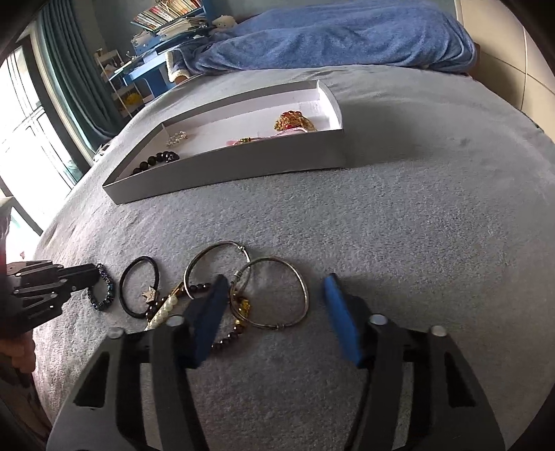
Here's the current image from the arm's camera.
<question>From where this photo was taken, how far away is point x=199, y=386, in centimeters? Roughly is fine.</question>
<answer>9 cm</answer>
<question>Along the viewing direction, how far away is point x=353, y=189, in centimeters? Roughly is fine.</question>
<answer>16 cm</answer>
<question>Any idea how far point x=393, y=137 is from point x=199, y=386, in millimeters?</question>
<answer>274 mm</answer>
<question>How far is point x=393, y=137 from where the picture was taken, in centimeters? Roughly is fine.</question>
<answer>19 cm</answer>
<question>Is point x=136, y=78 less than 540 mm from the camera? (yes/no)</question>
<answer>no</answer>
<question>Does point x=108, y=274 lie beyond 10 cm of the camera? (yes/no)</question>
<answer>yes</answer>
